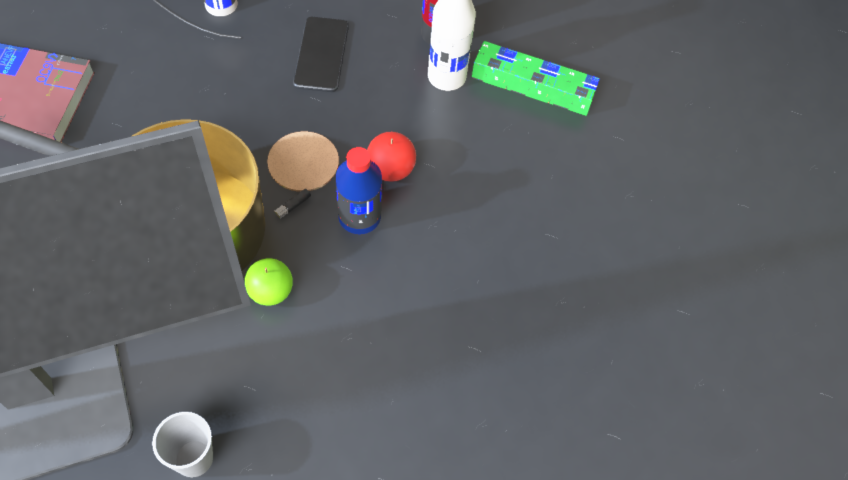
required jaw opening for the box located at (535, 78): 0.06 meters.
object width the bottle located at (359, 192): 0.06 meters.
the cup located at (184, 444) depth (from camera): 1.08 meters.
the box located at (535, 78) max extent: 0.18 meters.
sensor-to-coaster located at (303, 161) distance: 1.29 meters.
